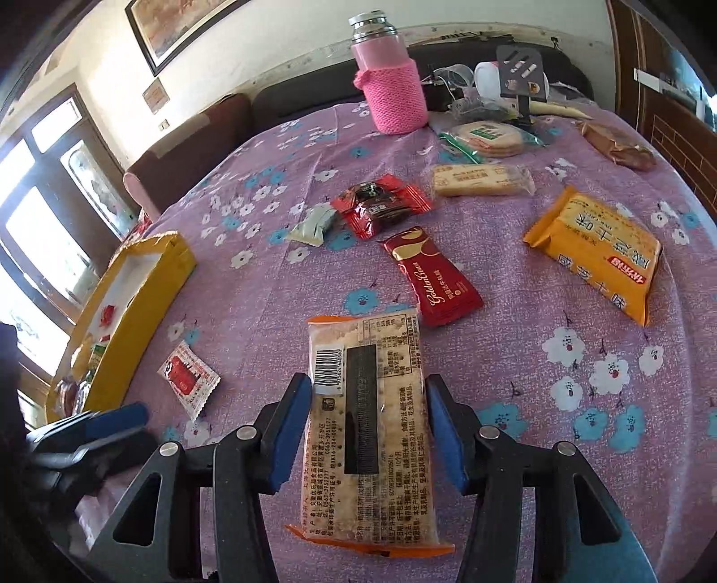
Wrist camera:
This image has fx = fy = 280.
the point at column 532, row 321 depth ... 13 cm
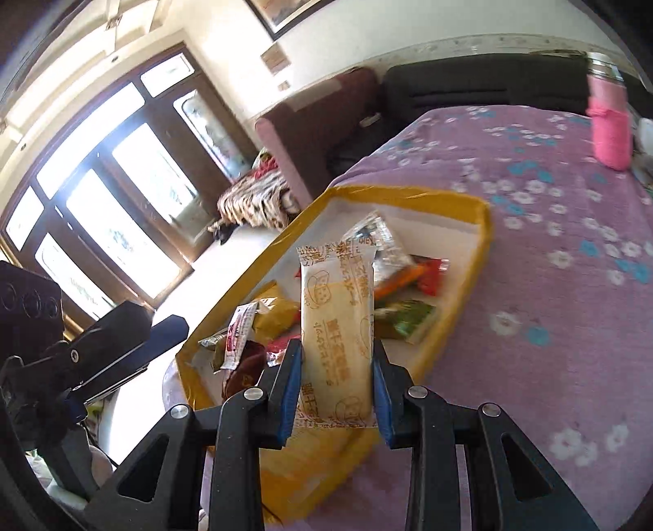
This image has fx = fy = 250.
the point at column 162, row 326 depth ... 13 cm
